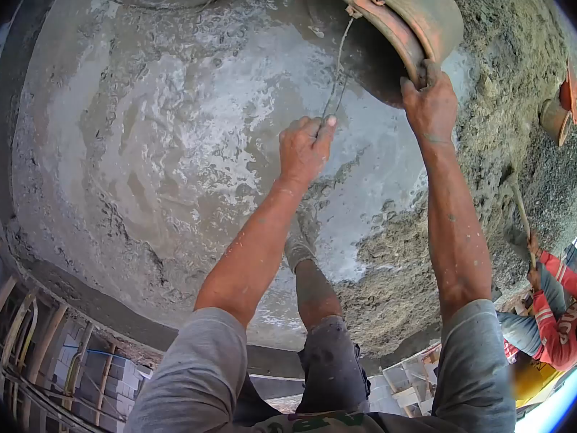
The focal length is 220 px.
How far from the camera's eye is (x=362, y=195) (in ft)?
1.91

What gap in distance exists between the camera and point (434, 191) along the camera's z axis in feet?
0.79

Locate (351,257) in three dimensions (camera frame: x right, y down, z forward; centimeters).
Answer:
(20.1, 13.0, 68.8)

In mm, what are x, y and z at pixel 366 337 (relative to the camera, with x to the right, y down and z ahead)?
(395, 616, 960)

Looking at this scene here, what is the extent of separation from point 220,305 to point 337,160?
16.98 inches

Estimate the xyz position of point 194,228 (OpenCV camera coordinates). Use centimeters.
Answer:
(-27.6, 3.6, 61.2)

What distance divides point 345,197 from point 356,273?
299 mm

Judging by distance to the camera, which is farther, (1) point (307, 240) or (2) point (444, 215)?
(1) point (307, 240)

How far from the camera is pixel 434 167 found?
234mm

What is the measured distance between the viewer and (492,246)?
3.228 feet

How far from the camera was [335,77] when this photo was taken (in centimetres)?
42.0

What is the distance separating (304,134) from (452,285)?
0.30m

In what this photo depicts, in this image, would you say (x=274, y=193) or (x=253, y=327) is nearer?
(x=274, y=193)

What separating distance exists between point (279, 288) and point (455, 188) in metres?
0.66

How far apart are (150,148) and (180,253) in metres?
0.35

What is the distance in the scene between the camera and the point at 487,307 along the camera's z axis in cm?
16.1

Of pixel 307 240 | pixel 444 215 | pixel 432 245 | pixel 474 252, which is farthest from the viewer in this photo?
pixel 307 240

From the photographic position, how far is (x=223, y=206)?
58.3cm

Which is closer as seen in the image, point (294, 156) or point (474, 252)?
point (474, 252)

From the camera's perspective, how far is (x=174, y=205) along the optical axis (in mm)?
575

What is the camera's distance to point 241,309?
27.3 cm

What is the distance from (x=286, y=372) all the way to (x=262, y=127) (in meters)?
1.04

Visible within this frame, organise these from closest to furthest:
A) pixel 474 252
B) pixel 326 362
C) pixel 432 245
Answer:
pixel 474 252 < pixel 432 245 < pixel 326 362
